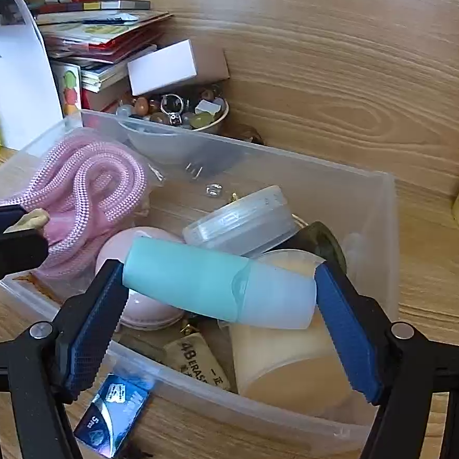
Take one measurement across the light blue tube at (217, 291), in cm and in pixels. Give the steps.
Physical span ~ 2.3 cm
Endpoints: (212, 317), (226, 254)
Span in the image = sqrt((226 - 212)**2 + (317 - 254)**2) = 65 px
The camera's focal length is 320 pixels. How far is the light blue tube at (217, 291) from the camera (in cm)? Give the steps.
Depth = focal length * physical span / span in the image = 320 * 2.3 / 65 = 11.3 cm
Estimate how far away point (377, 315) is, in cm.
7.9
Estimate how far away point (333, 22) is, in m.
0.25
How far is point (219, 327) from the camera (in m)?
0.18
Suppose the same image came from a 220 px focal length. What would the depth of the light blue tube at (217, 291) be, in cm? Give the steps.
Depth = focal length * physical span / span in the image = 220 * 2.3 / 65 = 7.8 cm
